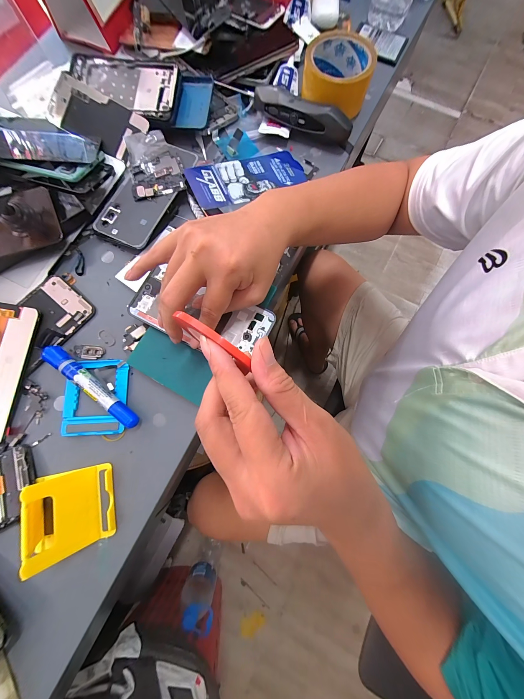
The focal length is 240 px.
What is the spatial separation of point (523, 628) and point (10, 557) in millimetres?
432

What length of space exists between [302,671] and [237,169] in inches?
59.16

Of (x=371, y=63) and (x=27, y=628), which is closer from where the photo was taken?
(x=27, y=628)

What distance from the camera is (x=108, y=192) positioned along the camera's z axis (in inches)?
12.83

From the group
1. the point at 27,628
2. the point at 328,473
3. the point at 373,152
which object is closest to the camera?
the point at 328,473

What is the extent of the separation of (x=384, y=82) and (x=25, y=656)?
835mm

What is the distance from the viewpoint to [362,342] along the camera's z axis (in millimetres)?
530

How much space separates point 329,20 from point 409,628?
78.8 cm

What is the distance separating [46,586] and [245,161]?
546 millimetres

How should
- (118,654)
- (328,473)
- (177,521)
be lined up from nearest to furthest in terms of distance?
(328,473)
(118,654)
(177,521)

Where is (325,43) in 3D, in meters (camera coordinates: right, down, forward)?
(0.089, -0.428, 0.335)

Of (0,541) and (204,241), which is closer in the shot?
(204,241)

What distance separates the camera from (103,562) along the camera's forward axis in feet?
0.787

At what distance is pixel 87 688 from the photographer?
482 millimetres

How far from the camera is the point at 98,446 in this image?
0.266 meters

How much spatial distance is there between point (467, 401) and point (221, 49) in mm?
612

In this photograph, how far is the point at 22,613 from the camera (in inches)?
9.23

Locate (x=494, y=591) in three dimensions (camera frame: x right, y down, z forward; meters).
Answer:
(0.153, 0.159, 0.157)

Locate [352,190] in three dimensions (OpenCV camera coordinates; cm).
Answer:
(10.2, -18.0, 27.0)

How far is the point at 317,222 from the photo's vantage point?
0.859 ft

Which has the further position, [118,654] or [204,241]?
[118,654]

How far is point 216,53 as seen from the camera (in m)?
0.383

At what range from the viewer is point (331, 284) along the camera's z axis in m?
0.566
